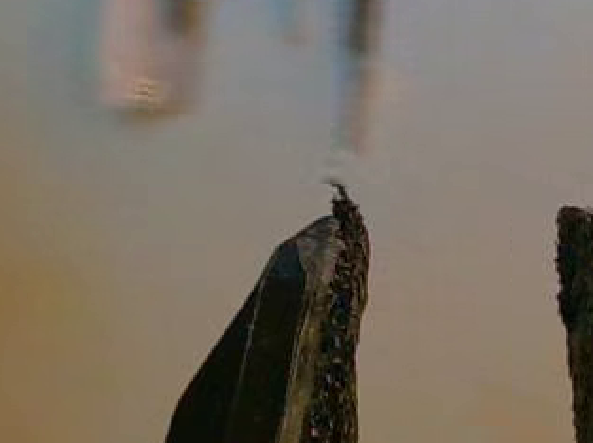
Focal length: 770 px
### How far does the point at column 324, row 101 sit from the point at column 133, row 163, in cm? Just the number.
10.0

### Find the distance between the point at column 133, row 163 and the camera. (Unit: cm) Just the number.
38.8

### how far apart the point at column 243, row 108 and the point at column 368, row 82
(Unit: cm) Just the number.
6.1

